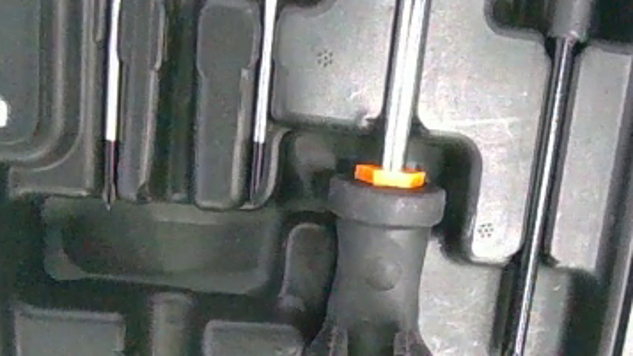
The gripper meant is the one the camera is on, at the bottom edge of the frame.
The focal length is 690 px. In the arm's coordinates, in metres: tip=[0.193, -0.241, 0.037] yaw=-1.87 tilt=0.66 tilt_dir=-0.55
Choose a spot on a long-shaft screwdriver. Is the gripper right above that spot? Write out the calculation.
Long-shaft screwdriver: pixel (385, 250)
Where the gripper would land: (367, 344)
Offset right in the picture ≈ 0.004 m
Offset up in the picture ≈ 0.022 m
Picture right, in the arm's axes = (cos(yaw), sin(yaw)) = (cos(-1.87), sin(-1.87)) = (-0.295, -0.956)
Picture up, in the arm's axes = (-sin(yaw), cos(yaw)) = (0.956, -0.295)
Move = offset right · picture right + offset up · picture up = 0.004 · (-0.295, -0.956) + 0.022 · (0.956, -0.295) = (0.020, -0.010) m
New position = tip + move = (0.193, -0.241) + (0.020, -0.010) = (0.213, -0.251) m
Distance to move = √(0.020² + (-0.010)²) = 0.022 m
Lined up (within 0.02 m)? 0.022 ≥ 0.02, so no
